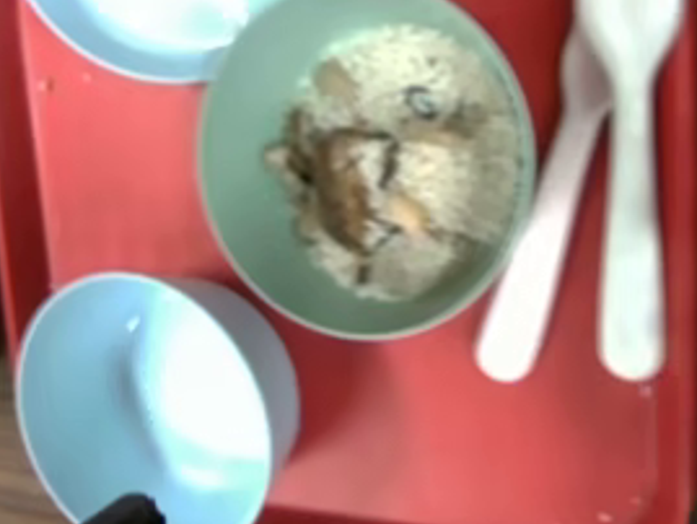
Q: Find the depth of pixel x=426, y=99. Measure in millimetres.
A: Close to 297 mm.
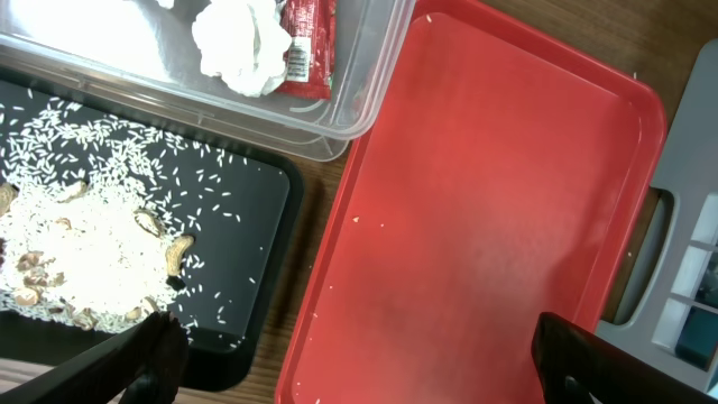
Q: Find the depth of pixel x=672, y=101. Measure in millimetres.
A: Close to 380 mm.
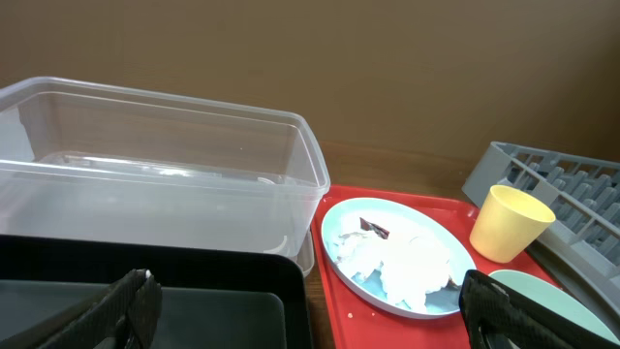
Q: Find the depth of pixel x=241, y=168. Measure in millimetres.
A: Close to 452 mm.
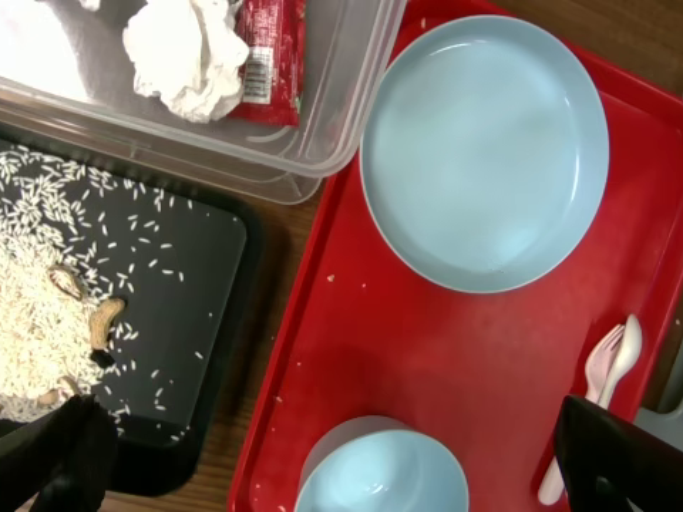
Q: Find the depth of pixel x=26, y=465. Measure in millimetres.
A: Close to 69 mm.
